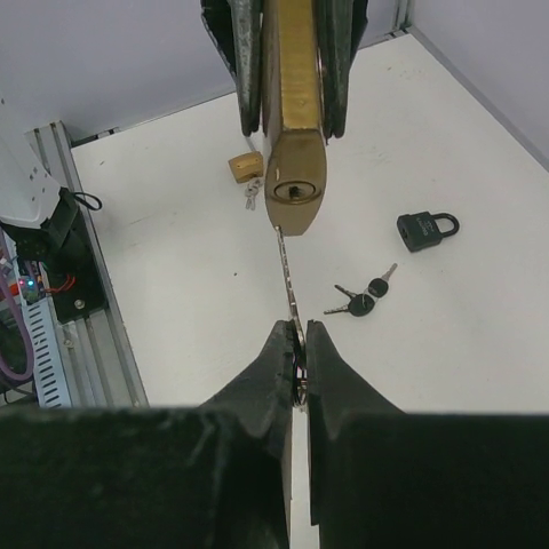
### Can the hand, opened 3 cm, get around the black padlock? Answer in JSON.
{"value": false}

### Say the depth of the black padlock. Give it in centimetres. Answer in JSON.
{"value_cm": 64.7}

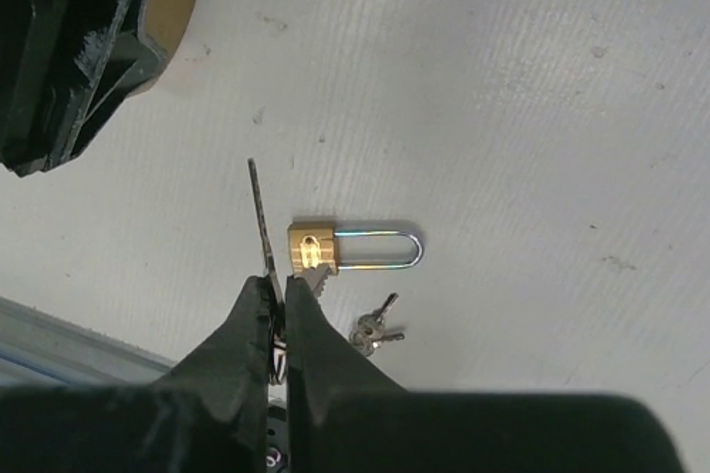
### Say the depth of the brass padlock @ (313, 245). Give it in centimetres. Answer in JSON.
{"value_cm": 30.6}

